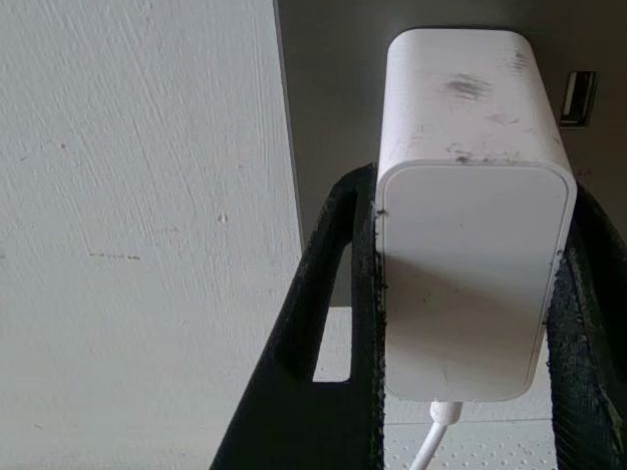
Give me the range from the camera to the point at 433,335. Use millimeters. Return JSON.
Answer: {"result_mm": 109}
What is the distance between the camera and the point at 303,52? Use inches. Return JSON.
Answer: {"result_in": 4.9}
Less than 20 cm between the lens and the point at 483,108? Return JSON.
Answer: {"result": true}
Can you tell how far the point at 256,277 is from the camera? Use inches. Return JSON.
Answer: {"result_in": 7.0}
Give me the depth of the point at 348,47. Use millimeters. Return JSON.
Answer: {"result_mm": 123}
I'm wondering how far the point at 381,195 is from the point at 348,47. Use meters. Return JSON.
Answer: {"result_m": 0.042}
